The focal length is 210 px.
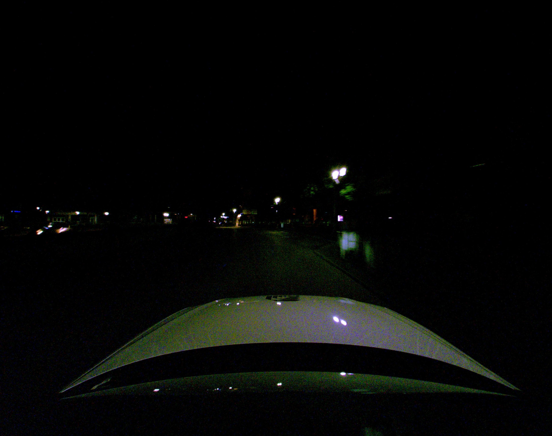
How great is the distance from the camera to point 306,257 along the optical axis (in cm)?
803

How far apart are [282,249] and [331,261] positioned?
3.84 metres

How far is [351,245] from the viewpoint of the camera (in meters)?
9.25

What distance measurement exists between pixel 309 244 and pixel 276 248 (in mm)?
2098

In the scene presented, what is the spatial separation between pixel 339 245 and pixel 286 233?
537 inches

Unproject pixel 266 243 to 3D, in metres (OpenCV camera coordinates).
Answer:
(-0.88, 1.67, 13.10)

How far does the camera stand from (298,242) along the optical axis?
13467mm

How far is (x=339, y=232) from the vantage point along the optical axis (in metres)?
9.28

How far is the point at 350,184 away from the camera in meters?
18.5

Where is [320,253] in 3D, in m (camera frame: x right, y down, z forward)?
(1.66, 1.48, 8.51)

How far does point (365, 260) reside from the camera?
6.70 metres

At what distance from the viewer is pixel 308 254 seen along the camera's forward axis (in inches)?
344

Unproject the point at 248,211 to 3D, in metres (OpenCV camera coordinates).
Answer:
(-7.91, -1.29, 52.68)

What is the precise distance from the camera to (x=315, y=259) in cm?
773

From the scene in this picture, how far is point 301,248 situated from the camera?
10371 mm
